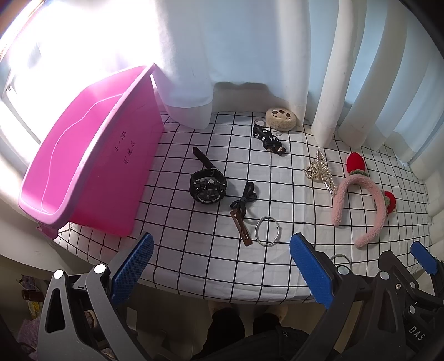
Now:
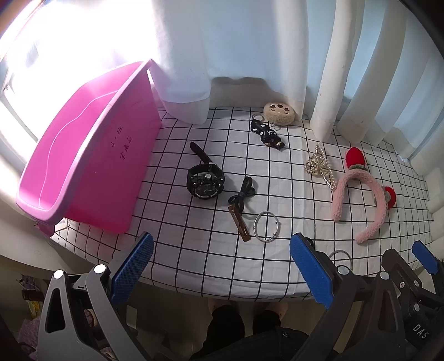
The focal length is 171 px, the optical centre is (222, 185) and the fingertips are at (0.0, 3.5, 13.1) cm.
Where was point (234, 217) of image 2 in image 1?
[236, 222]
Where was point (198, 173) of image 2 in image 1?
[200, 178]
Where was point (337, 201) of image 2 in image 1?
[337, 206]
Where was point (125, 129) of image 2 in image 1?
[129, 134]
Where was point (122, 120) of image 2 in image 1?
[126, 125]
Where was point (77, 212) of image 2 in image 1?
[81, 216]
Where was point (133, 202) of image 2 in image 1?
[136, 205]
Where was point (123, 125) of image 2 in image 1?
[127, 130]
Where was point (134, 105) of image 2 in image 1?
[137, 109]
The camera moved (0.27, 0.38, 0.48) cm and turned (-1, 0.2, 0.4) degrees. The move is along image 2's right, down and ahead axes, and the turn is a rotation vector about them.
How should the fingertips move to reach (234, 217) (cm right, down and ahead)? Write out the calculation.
In image 1: (236, 222)
Lens distortion: small
Without the rotation = (236, 222) rotated by (1, -0.2, -0.4) degrees = (236, 219)
Disparity in x = 236 - 234 = 2 px, too small to triangulate
Depth by eye ≈ 29.0 cm
Right of the camera = (x - centre x) × depth / focal length = (234 - 222) × 29.0 / 171 = 2.0 cm
Down from the camera = (y - centre y) × depth / focal length = (217 - 185) × 29.0 / 171 = 5.4 cm
Offset = (right, down, depth) - fingertips = (2.0, 5.4, 29.0) - (0.0, 3.5, 13.1) = (2.0, 1.9, 15.9) cm
Would the fingertips close on that exact spot? no
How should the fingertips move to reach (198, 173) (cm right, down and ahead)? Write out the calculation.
In image 1: (200, 178)
Lens distortion: small
Without the rotation = (200, 178) rotated by (1, -0.2, -0.4) degrees = (199, 175)
Disparity in y = 175 - 173 = 2 px, too small to triangulate
Depth by eye ≈ 32.2 cm
Right of the camera = (x - centre x) × depth / focal length = (198 - 222) × 32.2 / 171 = -4.5 cm
Down from the camera = (y - centre y) × depth / focal length = (173 - 185) × 32.2 / 171 = -2.3 cm
Offset = (right, down, depth) - fingertips = (-4.5, -2.3, 32.2) - (0.0, 3.5, 13.1) = (-4.5, -5.8, 19.1) cm
Would the fingertips close on that exact spot? no
